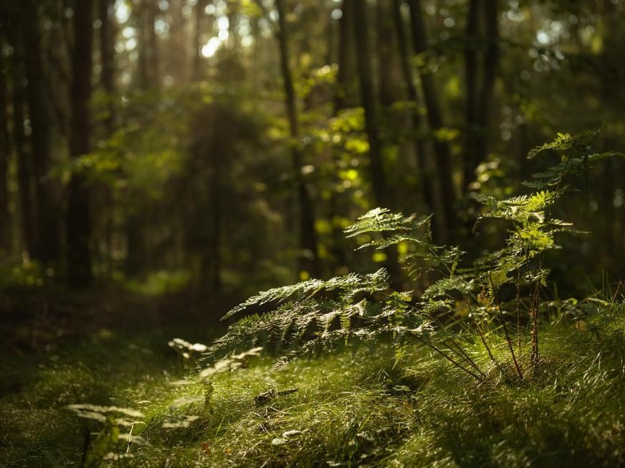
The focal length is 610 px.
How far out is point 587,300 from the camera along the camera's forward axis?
13.7 ft

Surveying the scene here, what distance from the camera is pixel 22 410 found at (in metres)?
4.46

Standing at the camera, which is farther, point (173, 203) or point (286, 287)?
point (173, 203)

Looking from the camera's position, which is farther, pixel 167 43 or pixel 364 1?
pixel 167 43

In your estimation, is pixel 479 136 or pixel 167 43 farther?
pixel 167 43

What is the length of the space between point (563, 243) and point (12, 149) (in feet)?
33.4

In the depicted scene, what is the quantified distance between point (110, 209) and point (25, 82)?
5.39 metres

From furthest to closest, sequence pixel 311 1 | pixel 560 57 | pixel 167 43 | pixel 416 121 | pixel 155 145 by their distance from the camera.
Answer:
pixel 167 43 → pixel 311 1 → pixel 155 145 → pixel 416 121 → pixel 560 57

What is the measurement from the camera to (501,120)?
1839 cm

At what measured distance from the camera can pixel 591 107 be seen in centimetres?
1403

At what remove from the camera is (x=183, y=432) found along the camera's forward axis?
3.48 metres

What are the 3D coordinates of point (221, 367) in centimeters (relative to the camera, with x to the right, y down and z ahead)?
(-48, 70, 319)

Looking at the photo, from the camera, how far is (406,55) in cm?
945

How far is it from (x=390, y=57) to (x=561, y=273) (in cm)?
1004

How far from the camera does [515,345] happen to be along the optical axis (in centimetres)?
386

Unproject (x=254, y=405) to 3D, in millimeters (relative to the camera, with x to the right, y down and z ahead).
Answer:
(-359, 1060, 3768)

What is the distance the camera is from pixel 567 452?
103 inches

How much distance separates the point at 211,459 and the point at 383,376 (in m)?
1.33

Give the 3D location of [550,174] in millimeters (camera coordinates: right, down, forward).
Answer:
(1368, -344, 3502)

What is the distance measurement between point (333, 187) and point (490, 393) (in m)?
6.09

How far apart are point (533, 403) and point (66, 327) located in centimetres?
624

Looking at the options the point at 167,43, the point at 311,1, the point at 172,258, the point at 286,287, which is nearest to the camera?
the point at 286,287

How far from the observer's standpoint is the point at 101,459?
283 cm
